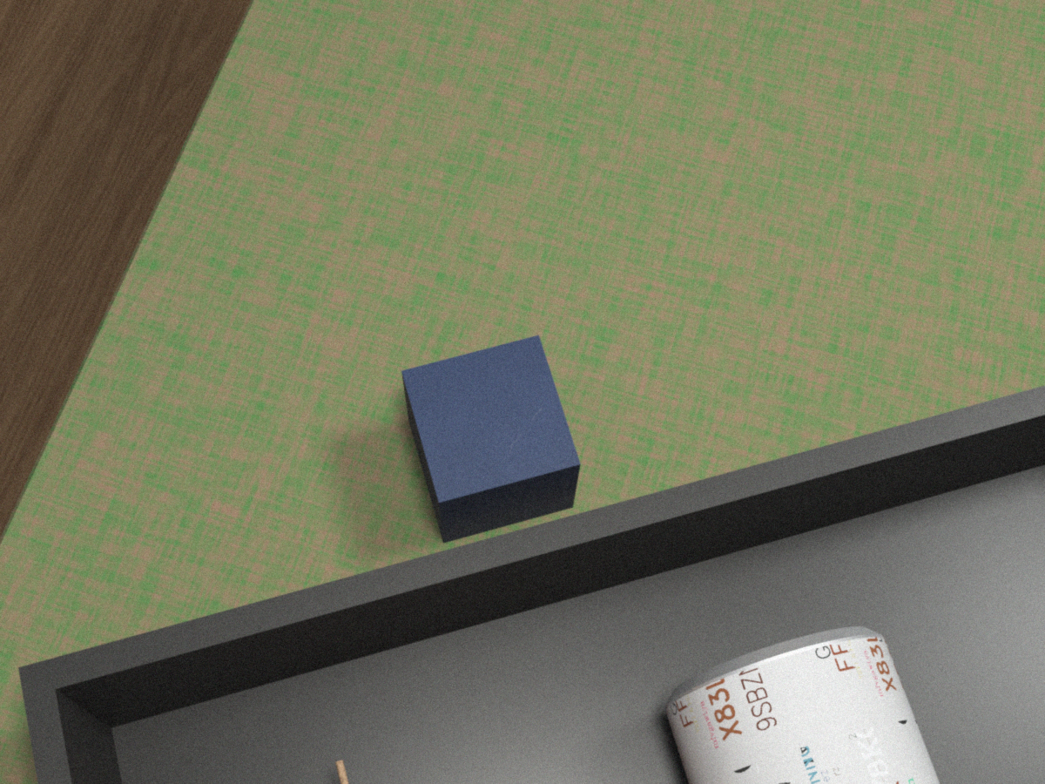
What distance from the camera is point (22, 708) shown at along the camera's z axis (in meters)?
0.52

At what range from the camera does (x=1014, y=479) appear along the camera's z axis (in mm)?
553

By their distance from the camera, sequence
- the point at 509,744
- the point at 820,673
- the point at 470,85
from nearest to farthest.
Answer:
1. the point at 820,673
2. the point at 509,744
3. the point at 470,85

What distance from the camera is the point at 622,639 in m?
0.53

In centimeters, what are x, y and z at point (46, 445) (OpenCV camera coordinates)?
(-17.5, 2.0, 55.4)

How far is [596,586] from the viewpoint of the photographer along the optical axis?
528 millimetres

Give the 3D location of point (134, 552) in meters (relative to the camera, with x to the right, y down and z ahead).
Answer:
(-0.139, 0.058, 0.540)

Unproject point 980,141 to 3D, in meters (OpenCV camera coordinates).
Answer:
(0.185, -0.101, 0.609)

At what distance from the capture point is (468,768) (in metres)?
0.51

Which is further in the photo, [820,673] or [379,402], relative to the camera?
[379,402]

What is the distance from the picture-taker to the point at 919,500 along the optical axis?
550 millimetres

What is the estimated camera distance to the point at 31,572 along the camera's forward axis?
1.759 feet

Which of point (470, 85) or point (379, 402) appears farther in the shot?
point (470, 85)

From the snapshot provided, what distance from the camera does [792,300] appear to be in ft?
1.91

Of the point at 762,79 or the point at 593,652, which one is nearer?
the point at 593,652

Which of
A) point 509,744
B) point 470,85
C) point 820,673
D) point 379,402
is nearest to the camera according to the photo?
point 820,673

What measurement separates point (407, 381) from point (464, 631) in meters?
0.09

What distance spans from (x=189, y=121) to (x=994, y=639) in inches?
37.34

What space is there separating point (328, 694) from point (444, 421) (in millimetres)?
103

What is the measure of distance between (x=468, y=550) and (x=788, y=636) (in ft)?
0.44

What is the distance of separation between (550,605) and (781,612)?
0.268 feet

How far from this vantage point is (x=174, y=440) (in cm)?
55.6

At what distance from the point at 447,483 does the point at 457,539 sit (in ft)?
0.16
